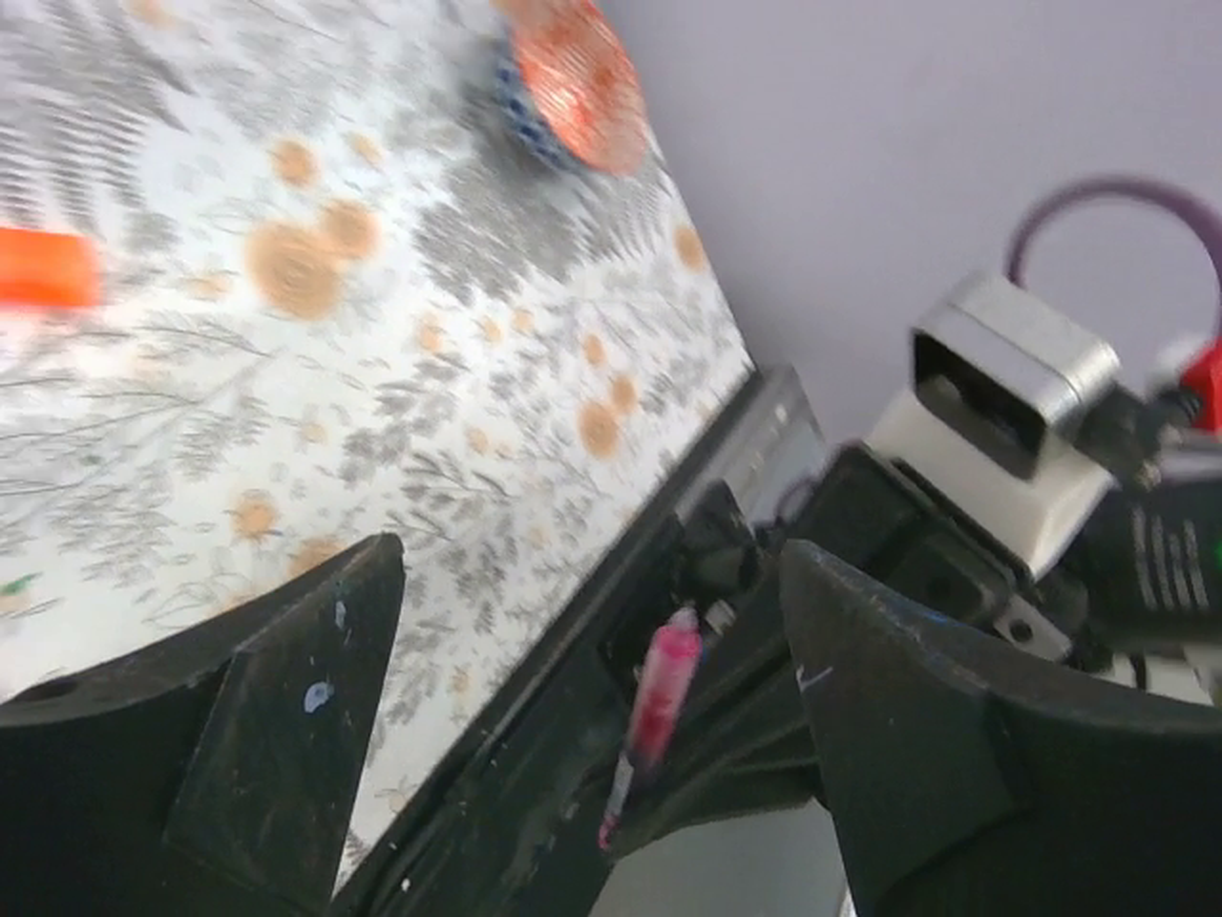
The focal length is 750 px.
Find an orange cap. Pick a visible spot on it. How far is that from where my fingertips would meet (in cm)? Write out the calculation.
Where the fingertips would meet: pixel (589, 556), depth ≈ 14.9 cm
Orange cap: pixel (48, 268), depth ≈ 26.4 cm
Ahead = object depth − fingertip depth = 26.4 − 14.9 = 11.5 cm
Right of the fingertips ≈ -19.4 cm
Down from the fingertips ≈ -8.8 cm
Distance = √(ahead² + right² + down²) = √(11.5² + (-19.4)² + (-8.8)²) = 24.2 cm
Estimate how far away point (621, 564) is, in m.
0.50
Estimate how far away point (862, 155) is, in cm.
59.2
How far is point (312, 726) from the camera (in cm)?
10.4
